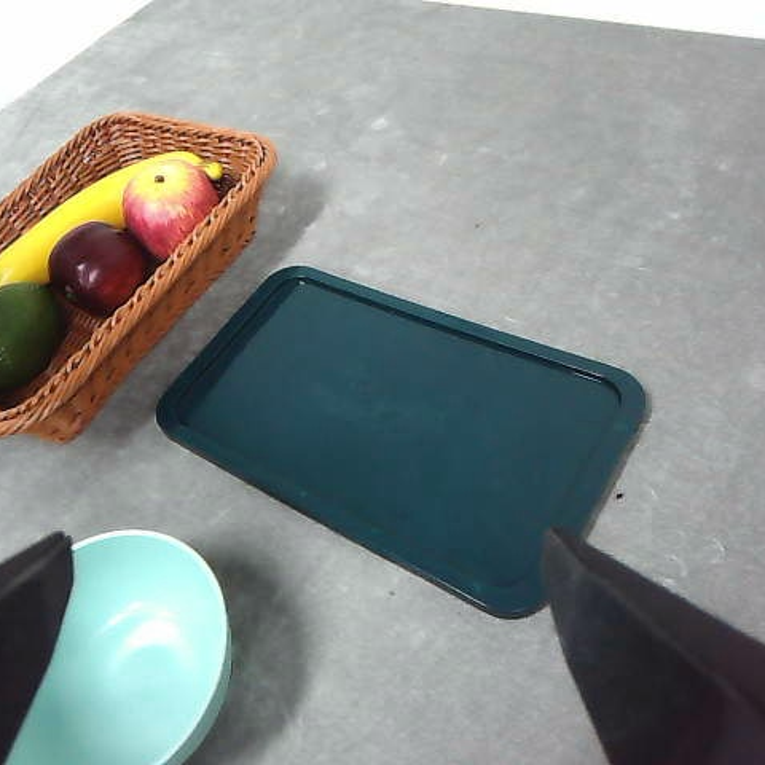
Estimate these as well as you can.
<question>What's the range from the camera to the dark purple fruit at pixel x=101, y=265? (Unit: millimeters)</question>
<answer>Roughly 490 millimeters</answer>
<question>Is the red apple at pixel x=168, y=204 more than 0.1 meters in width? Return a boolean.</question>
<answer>False</answer>
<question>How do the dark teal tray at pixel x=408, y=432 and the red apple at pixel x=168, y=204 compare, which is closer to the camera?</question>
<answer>The dark teal tray</answer>
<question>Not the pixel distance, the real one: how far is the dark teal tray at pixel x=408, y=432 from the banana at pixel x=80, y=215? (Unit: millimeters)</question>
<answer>Roughly 305 millimeters</answer>
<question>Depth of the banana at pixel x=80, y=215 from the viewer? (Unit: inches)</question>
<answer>Roughly 21.5 inches</answer>
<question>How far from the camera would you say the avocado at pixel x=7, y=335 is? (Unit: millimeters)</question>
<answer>Roughly 475 millimeters</answer>
